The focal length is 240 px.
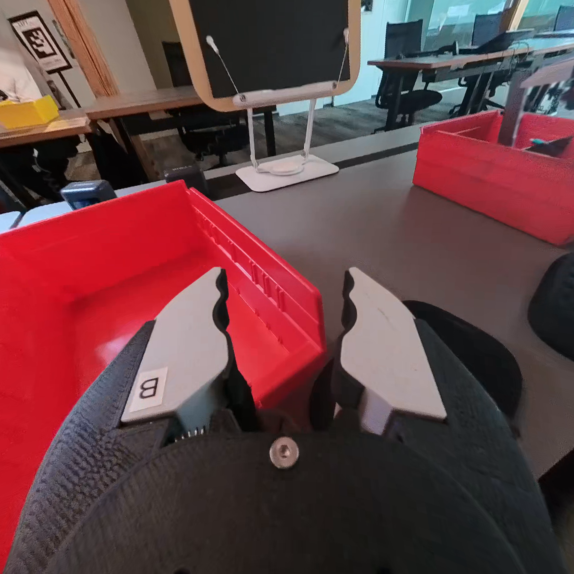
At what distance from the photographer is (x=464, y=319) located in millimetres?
262

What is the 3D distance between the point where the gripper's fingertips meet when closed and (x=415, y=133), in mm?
882

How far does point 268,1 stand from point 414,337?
591mm

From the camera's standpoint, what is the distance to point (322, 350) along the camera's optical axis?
180mm

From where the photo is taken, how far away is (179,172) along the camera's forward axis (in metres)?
0.478

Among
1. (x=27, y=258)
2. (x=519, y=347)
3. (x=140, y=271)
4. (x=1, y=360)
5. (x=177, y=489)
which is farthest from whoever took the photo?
(x=140, y=271)

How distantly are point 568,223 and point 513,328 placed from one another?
0.639 feet

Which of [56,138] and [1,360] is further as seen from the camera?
[56,138]

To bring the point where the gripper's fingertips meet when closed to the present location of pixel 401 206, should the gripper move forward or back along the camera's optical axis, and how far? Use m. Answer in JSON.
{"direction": "forward", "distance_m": 0.288}

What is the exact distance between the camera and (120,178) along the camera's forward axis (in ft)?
5.751

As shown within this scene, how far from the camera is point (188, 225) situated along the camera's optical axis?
0.358 meters

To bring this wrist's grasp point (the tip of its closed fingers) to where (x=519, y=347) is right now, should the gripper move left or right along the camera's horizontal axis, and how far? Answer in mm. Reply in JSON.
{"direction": "right", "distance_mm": 227}

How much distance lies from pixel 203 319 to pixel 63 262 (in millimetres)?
310

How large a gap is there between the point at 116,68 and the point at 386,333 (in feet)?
20.266

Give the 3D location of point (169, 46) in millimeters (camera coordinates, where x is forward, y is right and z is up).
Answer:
(1798, -876, 1794)

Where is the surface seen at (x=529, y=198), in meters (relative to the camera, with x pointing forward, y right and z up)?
(0.339, 0.341, 0.125)

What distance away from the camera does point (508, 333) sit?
24.6 cm

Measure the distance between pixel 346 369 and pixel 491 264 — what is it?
1.164 ft

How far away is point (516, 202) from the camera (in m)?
0.355

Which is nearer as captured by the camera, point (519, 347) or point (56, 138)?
point (519, 347)

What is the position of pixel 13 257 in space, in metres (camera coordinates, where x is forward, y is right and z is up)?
(0.261, -0.297, 0.032)

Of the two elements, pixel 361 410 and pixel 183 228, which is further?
pixel 183 228

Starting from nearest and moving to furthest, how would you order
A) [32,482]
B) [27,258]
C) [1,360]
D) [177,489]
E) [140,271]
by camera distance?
[177,489]
[32,482]
[1,360]
[27,258]
[140,271]

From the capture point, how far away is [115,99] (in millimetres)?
1571

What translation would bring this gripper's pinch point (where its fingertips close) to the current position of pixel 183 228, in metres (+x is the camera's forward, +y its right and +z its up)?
(0.203, -0.152, 0.082)

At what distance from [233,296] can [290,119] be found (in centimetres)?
481.0

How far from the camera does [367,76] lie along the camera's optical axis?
4.518 metres
